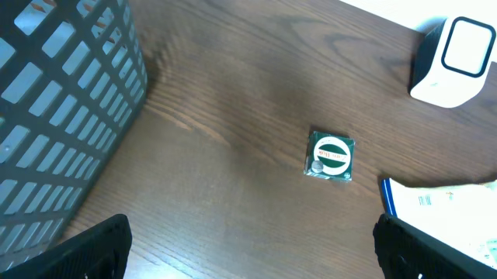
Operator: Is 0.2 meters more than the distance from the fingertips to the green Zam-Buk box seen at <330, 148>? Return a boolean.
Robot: False
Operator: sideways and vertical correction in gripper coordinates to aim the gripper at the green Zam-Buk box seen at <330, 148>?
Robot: Right: 0.116 meters / down: 0.100 meters
